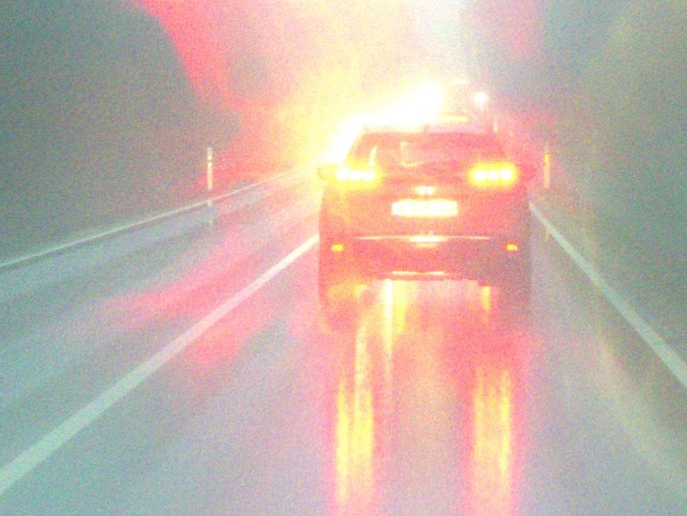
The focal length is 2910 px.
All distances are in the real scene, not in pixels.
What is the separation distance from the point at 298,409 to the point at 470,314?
1.54m

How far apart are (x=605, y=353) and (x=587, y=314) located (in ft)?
1.09

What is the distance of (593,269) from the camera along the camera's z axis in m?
22.7

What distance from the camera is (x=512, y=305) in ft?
74.8

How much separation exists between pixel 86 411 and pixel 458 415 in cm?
857

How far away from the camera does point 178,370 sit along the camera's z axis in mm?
18361

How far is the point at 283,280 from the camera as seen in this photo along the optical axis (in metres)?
22.8

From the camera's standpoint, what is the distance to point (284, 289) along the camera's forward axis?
2276 centimetres

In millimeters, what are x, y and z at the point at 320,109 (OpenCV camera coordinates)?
(-179, -1154, 22714)

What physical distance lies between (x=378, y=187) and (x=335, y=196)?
1.14 feet

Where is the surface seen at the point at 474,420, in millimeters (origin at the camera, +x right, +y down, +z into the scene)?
(1021, 1257, 22766)

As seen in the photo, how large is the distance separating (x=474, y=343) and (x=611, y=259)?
1256 millimetres

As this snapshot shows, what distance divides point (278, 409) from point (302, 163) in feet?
6.26

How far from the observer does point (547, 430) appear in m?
22.7

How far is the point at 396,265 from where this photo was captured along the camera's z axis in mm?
22677

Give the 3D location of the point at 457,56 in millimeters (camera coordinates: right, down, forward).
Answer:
(893, -1567, 22778)

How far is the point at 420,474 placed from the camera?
22.8m

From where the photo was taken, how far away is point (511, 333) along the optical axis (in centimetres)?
2277
